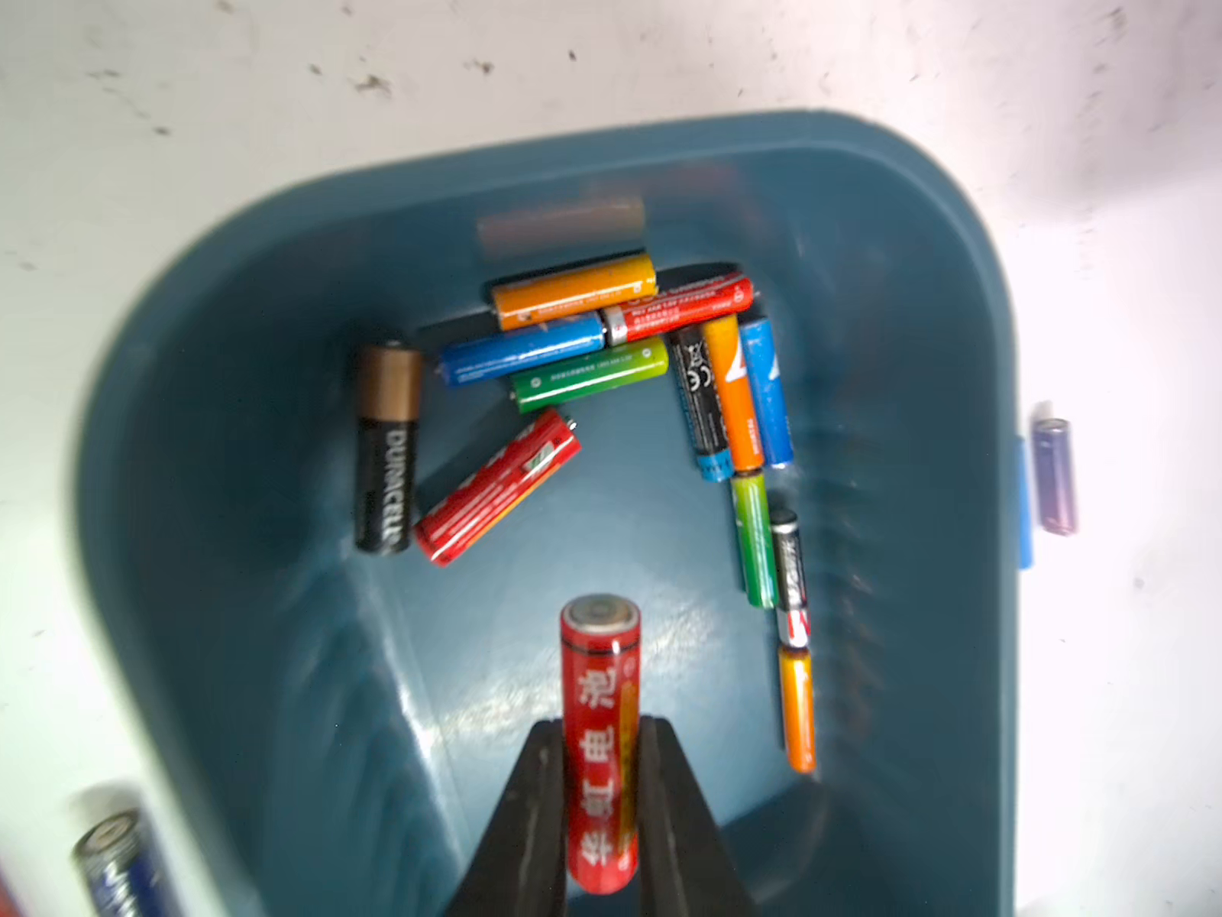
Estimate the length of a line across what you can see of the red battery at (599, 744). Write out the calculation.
True span: about 1.1 cm
Opposite edges: (566, 744), (636, 744)
Span in pixels = 636 - 566 = 70 px
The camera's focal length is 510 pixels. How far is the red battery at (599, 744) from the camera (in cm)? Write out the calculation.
Distance = focal length * true span / span in pixels = 510 * 1.1 / 70 = 8.0 cm
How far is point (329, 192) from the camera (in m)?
0.069
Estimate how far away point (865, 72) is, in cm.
15.6
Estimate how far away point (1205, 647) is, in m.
0.255
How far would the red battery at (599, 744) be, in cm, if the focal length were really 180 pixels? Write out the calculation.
Distance = focal length * true span / span in pixels = 180 * 1.1 / 70 = 2.8 cm
